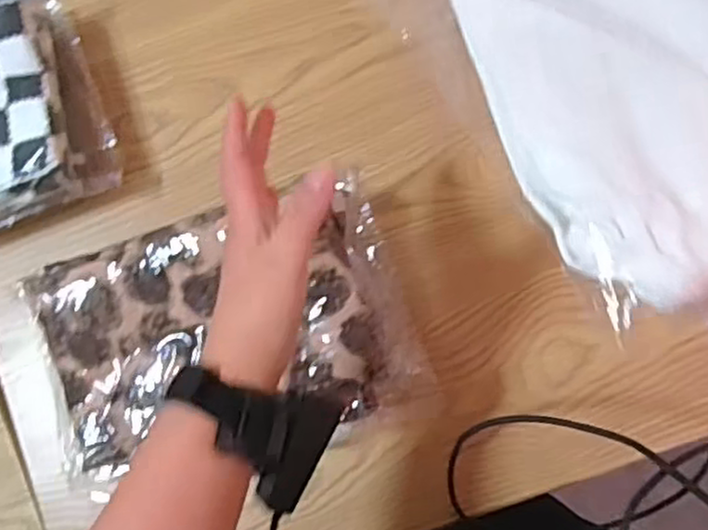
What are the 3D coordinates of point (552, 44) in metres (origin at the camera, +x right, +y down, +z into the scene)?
(0.092, -0.103, 0.349)

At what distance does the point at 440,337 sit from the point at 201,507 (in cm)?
33.1

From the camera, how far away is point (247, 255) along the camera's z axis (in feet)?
1.23

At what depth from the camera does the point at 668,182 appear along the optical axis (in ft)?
1.03

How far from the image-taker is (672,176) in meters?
0.32

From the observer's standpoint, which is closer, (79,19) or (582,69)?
(582,69)

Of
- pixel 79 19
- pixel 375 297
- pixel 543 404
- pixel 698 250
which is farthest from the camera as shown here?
pixel 79 19

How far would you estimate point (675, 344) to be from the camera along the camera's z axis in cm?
63.3

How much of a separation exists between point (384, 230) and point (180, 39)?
26.3 cm

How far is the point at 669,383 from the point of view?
62.2 centimetres

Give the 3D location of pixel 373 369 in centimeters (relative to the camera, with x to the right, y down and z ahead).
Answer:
(1.3, 8.0, 54.9)

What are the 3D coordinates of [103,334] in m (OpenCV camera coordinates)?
(-0.195, 0.054, 0.548)

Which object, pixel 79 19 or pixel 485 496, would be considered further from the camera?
pixel 79 19

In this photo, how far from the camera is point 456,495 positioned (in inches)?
24.07

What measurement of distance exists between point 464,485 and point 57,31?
55.1cm

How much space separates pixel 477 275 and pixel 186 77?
323 millimetres

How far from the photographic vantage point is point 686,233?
30.0 centimetres

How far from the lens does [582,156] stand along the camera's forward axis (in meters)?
0.33

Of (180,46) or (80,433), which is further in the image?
(180,46)

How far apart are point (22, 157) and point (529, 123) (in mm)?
425

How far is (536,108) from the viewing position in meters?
0.34

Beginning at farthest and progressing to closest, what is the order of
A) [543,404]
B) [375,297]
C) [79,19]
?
[79,19], [543,404], [375,297]

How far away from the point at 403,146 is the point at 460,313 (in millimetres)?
157
